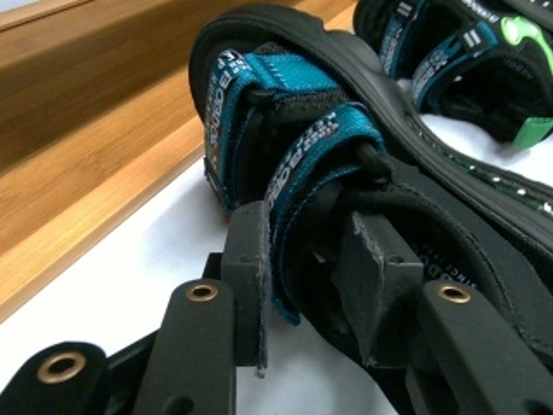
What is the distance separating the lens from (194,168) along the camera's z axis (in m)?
0.21

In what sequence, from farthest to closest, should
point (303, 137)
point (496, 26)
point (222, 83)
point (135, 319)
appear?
point (496, 26) → point (135, 319) → point (222, 83) → point (303, 137)

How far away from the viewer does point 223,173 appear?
0.509ft

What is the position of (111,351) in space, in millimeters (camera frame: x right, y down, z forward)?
(-65, 56, 144)

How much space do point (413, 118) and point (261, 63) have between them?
5.9 centimetres

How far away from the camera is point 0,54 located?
0.860 feet

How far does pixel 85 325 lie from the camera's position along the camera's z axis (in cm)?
15.0

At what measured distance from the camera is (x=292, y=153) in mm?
109

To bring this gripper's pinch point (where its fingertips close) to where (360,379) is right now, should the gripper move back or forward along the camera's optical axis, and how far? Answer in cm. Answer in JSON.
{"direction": "forward", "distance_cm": 3.5}

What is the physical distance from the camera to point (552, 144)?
26.7cm

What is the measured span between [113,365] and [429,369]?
56 mm

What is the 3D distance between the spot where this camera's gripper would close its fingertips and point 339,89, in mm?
51

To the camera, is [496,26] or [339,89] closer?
[339,89]

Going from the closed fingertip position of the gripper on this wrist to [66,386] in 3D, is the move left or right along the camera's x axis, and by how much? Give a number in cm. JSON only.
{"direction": "left", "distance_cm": 3.7}

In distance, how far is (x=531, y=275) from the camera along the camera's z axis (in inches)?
3.42

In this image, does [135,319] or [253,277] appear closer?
[253,277]

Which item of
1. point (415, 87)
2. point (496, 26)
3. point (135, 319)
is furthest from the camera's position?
point (415, 87)

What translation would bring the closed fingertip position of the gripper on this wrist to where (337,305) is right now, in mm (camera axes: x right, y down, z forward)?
(11, 24, 5)

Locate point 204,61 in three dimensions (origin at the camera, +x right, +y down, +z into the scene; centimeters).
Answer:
(-3.2, -6.6, 16.8)

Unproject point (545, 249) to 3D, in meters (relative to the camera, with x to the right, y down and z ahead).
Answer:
(0.067, 0.010, 0.093)

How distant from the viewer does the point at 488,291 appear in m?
0.08

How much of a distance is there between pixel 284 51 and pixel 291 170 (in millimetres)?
62

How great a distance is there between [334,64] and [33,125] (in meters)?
0.18

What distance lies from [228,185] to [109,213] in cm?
6.4

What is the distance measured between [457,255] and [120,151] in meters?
0.18

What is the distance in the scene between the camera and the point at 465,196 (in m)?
0.11

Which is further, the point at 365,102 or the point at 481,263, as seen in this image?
the point at 365,102
